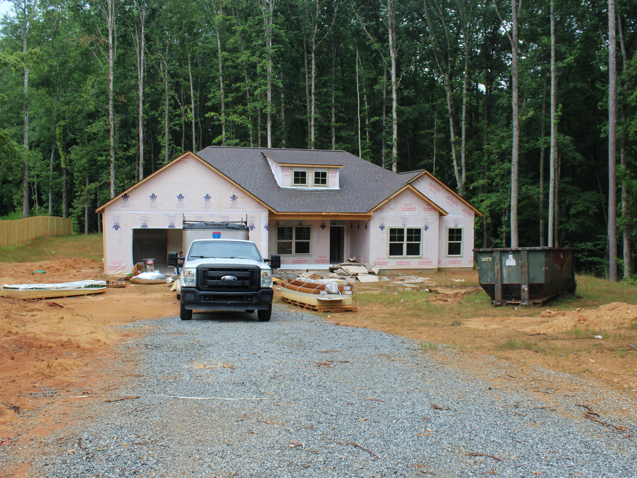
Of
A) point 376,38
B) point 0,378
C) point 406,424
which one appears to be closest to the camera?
point 406,424

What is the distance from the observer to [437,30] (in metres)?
41.0

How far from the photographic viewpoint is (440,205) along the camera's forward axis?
27.2 meters

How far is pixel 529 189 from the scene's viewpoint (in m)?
34.7

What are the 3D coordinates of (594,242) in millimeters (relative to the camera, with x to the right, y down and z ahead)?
(18791, 272, 35107)

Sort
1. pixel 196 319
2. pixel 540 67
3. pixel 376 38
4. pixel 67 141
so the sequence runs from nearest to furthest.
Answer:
pixel 196 319
pixel 540 67
pixel 376 38
pixel 67 141

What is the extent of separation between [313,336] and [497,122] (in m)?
35.9

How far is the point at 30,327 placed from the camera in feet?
34.2

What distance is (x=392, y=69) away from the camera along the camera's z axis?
117ft

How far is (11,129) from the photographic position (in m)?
40.4

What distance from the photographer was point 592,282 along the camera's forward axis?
2203 cm

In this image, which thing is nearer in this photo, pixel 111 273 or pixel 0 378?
pixel 0 378

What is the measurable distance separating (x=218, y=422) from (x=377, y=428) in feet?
5.23

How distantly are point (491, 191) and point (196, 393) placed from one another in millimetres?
37712

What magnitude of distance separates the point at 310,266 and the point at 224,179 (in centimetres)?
612

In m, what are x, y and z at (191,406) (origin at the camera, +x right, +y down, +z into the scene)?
(-1.40, 1.84, 5.69)

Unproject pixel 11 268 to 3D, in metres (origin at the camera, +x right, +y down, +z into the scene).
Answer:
(-14.47, 1.37, 24.41)

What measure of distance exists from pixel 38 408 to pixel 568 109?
39842 millimetres

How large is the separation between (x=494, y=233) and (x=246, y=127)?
73.9 ft

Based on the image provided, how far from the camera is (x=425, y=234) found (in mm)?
26196

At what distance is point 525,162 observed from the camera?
129 ft

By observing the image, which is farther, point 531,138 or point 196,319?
point 531,138

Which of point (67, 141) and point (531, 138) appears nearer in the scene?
point (531, 138)
